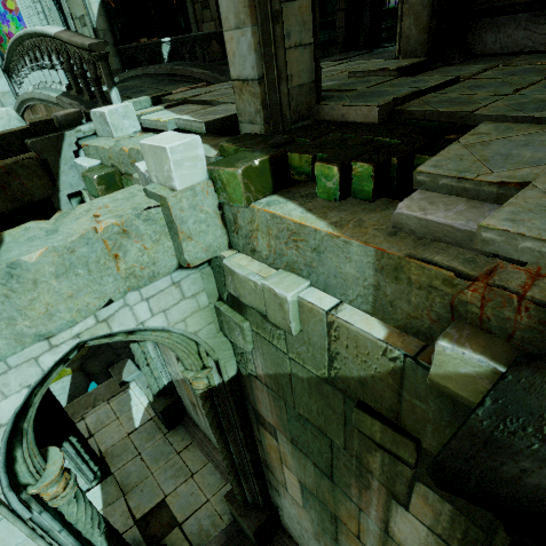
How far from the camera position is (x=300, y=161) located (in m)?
3.53

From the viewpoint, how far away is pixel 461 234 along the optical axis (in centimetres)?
230

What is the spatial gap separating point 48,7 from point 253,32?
19.3 meters

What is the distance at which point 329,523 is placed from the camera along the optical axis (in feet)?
17.3

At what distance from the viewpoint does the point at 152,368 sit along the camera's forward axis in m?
9.36

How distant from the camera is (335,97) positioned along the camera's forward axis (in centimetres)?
440

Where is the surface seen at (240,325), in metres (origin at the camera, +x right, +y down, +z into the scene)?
(-0.38, 0.61, 4.15)

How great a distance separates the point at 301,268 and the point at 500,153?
1611 mm

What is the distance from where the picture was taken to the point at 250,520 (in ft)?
23.4

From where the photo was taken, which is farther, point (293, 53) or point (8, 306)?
point (293, 53)

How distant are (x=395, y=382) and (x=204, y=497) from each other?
783 cm

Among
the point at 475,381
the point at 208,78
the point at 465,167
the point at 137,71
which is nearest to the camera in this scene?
the point at 475,381

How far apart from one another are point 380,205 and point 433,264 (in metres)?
0.94

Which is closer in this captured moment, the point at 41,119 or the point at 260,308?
the point at 260,308

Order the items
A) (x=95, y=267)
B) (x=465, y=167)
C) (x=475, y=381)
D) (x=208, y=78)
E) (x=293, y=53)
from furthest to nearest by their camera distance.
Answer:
(x=208, y=78) > (x=293, y=53) > (x=95, y=267) > (x=465, y=167) > (x=475, y=381)

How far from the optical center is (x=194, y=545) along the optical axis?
25.1 ft

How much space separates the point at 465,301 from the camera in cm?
215

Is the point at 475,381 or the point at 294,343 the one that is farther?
the point at 294,343

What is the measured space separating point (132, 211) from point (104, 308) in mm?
990

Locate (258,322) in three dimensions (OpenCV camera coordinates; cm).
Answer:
(-17, 55, 400)

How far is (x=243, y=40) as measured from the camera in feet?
13.0

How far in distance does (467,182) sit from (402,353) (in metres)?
1.17

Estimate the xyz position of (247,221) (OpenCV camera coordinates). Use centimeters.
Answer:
(-25, -48, 353)
